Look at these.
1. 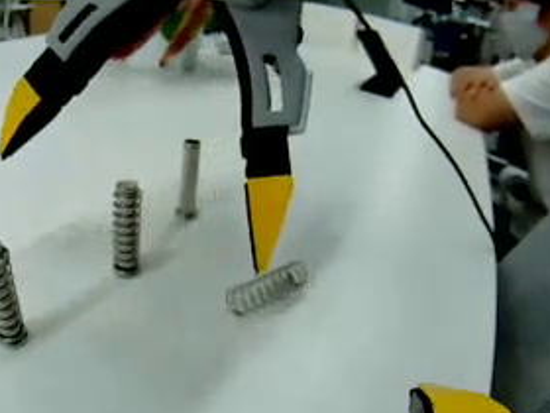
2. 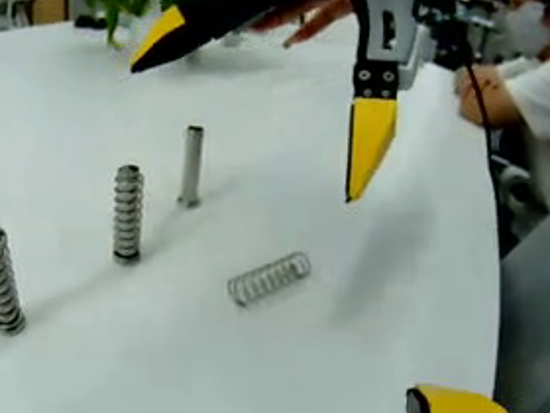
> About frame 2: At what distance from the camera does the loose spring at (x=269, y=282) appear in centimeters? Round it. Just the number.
24
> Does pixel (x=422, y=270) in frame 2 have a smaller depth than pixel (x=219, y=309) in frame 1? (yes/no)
No
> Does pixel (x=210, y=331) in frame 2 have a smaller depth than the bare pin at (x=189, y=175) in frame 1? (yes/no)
Yes
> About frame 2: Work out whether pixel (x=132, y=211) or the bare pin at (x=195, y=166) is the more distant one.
bare pin at (x=195, y=166)
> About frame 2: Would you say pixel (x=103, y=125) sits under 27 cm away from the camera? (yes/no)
No
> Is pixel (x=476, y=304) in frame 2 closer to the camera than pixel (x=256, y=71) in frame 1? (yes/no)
No
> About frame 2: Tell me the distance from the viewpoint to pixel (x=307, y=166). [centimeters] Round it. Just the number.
41
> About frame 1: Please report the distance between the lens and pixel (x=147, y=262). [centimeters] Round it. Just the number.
25
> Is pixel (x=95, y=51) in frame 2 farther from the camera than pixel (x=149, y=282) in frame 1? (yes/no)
Yes
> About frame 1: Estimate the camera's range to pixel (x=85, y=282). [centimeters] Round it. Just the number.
22
